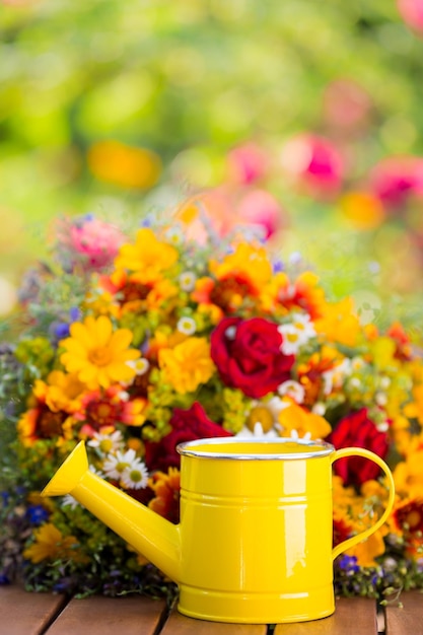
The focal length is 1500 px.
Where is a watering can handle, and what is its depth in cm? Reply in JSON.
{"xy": [390, 499], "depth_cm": 95.1}
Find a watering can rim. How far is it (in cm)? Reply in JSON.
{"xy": [256, 455], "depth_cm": 92.5}
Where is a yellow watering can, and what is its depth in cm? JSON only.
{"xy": [237, 525], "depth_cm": 92.4}
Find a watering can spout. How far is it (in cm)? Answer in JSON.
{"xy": [120, 512], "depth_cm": 95.5}
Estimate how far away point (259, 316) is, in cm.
105.4
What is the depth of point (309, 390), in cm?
103.3
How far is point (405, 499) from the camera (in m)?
1.012
